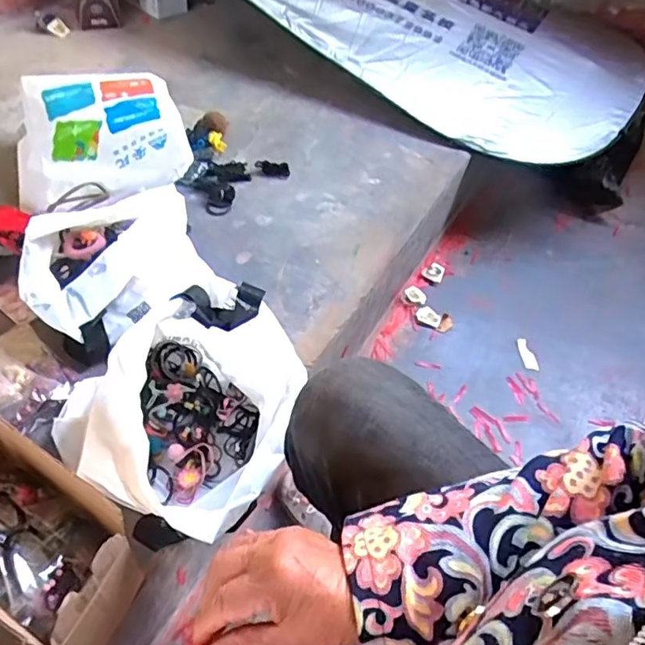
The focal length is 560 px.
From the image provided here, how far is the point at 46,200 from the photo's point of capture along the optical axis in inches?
36.96

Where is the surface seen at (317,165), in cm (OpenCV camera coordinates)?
(-1.1, -33.6, 119.8)

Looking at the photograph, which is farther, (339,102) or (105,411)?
(339,102)

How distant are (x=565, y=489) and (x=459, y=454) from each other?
107 mm

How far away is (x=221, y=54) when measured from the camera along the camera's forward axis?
144.4 centimetres

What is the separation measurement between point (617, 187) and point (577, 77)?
298 millimetres

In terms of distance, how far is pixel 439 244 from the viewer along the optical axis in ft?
4.349

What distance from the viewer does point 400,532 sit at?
0.355m

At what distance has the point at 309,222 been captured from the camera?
1.058 meters

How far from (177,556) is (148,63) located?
3.838 feet

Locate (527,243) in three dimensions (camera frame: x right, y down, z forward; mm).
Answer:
(511, -197, 1397)

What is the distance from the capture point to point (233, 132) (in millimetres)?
1192

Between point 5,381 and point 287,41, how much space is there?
1.084 metres

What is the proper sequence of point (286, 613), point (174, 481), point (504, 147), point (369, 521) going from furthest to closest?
point (504, 147)
point (174, 481)
point (369, 521)
point (286, 613)

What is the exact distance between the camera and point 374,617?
0.326m

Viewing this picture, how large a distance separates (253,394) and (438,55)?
1.096 m

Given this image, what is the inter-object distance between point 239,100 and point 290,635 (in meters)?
1.260

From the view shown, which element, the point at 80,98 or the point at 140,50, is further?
the point at 140,50

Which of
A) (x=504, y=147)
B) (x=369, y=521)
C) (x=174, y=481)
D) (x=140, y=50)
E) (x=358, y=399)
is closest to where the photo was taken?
(x=369, y=521)

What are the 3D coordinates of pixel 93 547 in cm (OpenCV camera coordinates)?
(-22.2, 21.8, 53.4)

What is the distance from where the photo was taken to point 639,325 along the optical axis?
122.5cm

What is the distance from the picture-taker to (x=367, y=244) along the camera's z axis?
3.356ft

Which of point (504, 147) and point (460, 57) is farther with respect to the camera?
point (460, 57)
